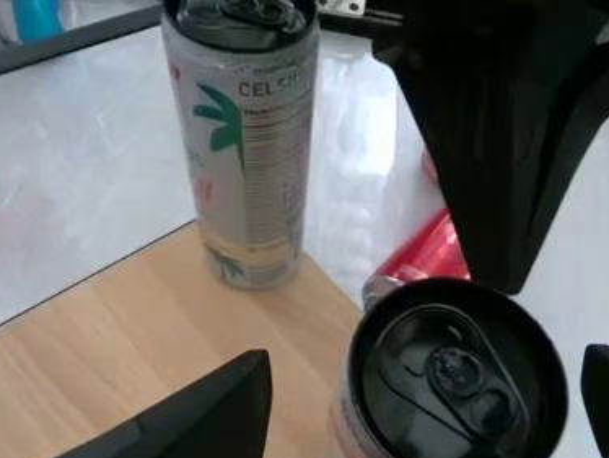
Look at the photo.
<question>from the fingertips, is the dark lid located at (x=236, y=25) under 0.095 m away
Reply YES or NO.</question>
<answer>NO</answer>
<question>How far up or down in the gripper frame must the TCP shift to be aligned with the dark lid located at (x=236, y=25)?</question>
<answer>7.8 cm up</answer>
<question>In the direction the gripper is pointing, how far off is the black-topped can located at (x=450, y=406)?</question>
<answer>1.3 cm</answer>
